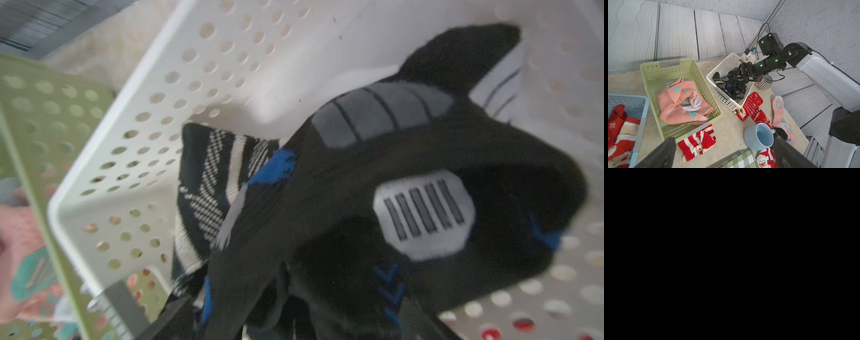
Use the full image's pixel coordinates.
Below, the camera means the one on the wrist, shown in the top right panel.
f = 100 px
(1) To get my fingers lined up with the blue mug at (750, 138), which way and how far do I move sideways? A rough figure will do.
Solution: Looks like 12 cm right.
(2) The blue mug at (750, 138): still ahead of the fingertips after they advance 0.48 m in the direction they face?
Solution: no
